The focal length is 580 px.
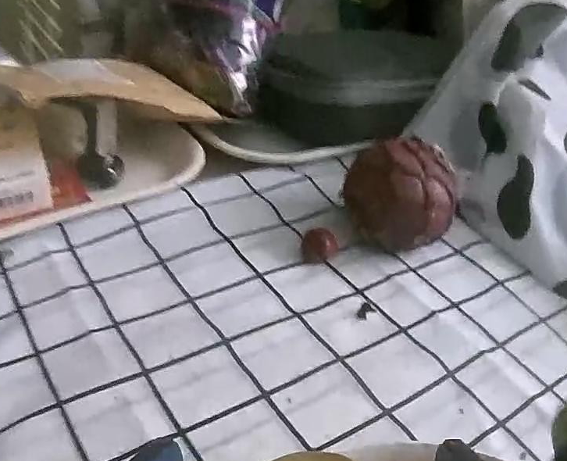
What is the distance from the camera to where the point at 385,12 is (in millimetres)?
622

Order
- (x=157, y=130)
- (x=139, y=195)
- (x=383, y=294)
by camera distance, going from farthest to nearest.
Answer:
(x=157, y=130) > (x=139, y=195) > (x=383, y=294)

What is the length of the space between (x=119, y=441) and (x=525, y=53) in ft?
1.350

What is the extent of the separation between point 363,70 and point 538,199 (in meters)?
0.172

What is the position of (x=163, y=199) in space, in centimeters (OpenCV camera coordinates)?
(-8.4, -2.3, 40.2)

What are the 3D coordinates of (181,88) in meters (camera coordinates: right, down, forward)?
(-0.085, -0.120, 0.472)

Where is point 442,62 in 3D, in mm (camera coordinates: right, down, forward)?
(141, -155, 499)

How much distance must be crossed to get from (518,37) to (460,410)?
31.5cm

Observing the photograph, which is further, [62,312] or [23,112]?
[23,112]

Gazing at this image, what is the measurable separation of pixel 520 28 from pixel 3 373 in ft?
1.473

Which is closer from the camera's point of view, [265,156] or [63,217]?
[63,217]

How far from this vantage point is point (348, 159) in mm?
486

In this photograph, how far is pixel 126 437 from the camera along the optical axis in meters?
0.248

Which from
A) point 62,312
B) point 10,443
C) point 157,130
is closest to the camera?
point 10,443

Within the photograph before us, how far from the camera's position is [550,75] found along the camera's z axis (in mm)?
450

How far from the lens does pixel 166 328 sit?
0.308 metres

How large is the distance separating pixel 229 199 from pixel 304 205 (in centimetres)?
5.4

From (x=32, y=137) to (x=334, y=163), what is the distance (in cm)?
23.9

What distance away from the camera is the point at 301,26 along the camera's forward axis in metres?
0.672

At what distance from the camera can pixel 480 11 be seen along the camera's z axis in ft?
1.889

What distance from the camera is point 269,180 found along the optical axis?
1.443 feet

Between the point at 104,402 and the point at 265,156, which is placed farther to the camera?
the point at 265,156

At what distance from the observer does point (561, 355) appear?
32.1 cm
